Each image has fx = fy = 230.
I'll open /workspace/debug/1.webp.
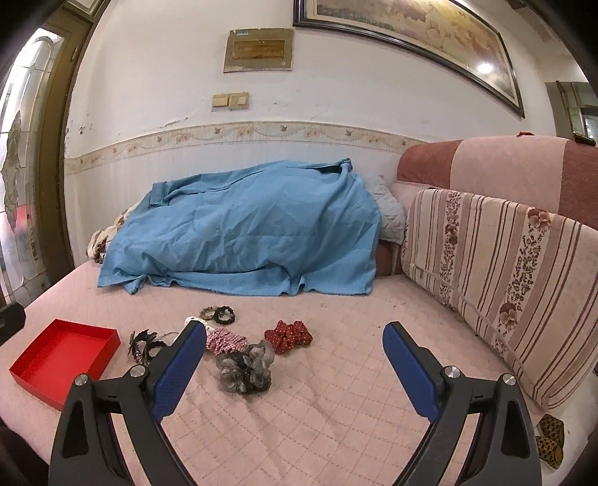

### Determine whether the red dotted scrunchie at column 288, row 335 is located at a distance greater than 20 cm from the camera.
Yep.

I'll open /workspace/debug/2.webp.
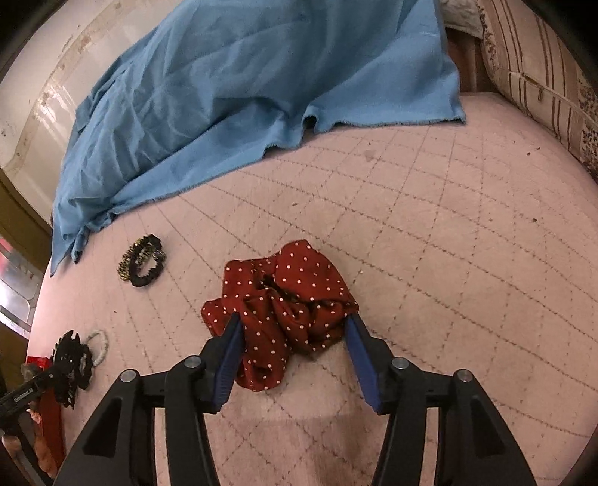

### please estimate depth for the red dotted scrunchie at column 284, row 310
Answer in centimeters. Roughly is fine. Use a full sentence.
The red dotted scrunchie at column 284, row 310 appears at a camera distance of 11 cm.

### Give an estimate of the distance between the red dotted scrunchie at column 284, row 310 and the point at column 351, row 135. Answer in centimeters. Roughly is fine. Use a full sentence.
The distance of the red dotted scrunchie at column 284, row 310 from the point at column 351, row 135 is about 22 cm.

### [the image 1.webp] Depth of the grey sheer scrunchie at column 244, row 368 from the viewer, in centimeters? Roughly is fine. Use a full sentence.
The grey sheer scrunchie at column 244, row 368 appears at a camera distance of 34 cm.

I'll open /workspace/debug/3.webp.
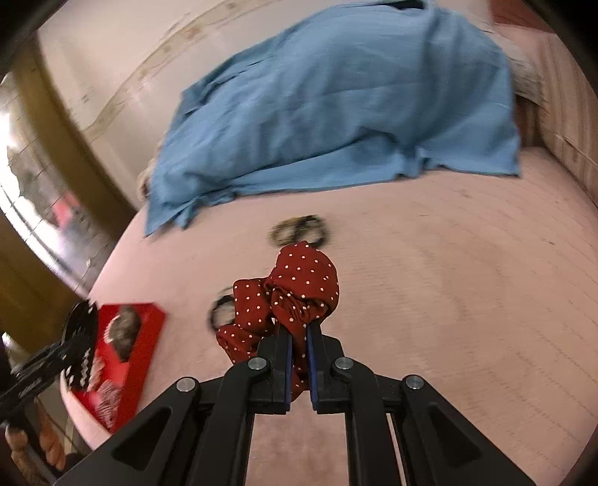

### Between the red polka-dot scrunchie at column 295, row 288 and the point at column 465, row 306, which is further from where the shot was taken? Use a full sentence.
Comparing the point at column 465, row 306 with the red polka-dot scrunchie at column 295, row 288, the object at greater depth is the point at column 465, row 306.

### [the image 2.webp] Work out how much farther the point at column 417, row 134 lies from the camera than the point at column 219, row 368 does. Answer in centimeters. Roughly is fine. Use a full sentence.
The camera's distance to the point at column 417, row 134 is greater than its distance to the point at column 219, row 368 by 13 cm.

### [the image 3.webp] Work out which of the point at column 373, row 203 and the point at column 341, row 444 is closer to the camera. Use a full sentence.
Between the point at column 341, row 444 and the point at column 373, row 203, the nearer to the camera turns out to be the point at column 341, row 444.

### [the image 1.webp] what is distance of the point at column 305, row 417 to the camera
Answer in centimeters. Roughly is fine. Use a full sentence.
Measured from the camera, the point at column 305, row 417 is 28 cm away.

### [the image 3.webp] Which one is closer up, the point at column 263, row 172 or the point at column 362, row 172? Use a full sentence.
Comparing the point at column 263, row 172 with the point at column 362, row 172, the nearer to the camera is the point at column 362, row 172.

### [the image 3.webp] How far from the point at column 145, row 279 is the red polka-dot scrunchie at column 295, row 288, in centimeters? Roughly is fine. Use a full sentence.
The distance separating the red polka-dot scrunchie at column 295, row 288 and the point at column 145, row 279 is roughly 46 cm.

